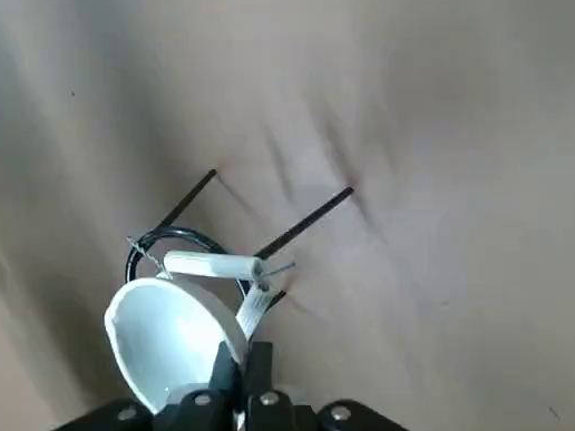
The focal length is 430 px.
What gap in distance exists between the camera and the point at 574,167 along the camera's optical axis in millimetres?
251

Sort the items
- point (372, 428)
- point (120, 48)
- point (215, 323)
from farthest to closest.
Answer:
1. point (120, 48)
2. point (215, 323)
3. point (372, 428)

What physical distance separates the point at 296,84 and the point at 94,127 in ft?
0.638

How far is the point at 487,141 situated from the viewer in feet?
0.862

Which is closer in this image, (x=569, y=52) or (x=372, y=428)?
(x=372, y=428)

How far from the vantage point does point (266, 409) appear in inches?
4.10

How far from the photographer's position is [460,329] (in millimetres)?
311

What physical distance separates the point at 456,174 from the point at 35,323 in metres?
0.500

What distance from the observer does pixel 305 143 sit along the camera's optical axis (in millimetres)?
306

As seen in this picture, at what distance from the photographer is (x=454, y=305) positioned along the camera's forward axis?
1.006ft

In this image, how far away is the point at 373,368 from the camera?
1.147 ft

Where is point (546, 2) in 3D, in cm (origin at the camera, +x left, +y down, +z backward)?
(-13.7, -11.3, -23.0)

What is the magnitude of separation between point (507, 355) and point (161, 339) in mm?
243

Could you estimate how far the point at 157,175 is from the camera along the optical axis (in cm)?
36.5

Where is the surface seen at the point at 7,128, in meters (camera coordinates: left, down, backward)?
(0.279, -0.087, -0.416)

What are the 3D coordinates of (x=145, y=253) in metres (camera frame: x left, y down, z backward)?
(0.100, 0.027, -0.301)

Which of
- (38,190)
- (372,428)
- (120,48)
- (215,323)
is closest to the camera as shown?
(372,428)

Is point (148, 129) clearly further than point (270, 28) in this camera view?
Yes

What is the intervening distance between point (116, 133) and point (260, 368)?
0.300 meters

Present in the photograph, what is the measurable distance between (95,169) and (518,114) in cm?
34.0

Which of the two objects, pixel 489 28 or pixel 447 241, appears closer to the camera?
pixel 489 28

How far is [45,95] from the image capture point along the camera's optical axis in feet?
1.256

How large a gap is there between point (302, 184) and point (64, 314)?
340mm
